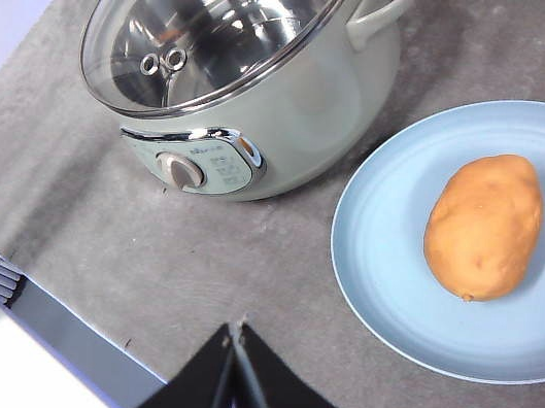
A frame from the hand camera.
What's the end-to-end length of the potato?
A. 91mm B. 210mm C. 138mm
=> A
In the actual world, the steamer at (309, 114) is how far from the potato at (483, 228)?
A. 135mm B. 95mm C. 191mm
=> A
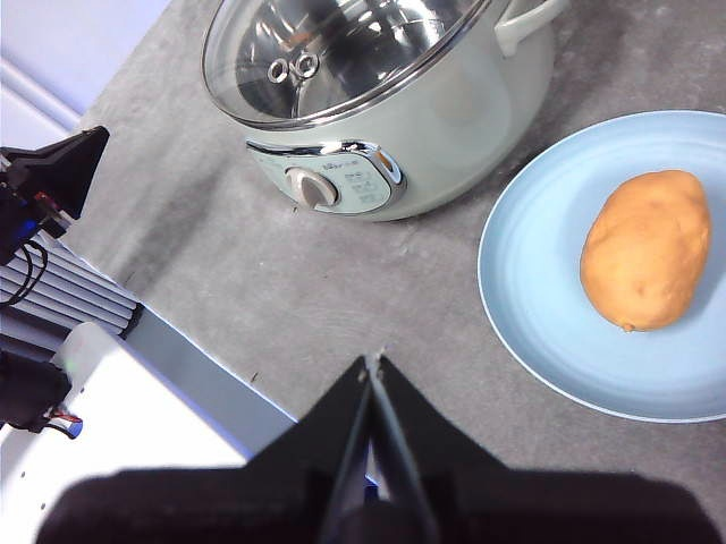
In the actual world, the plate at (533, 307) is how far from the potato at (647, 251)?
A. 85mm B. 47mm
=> A
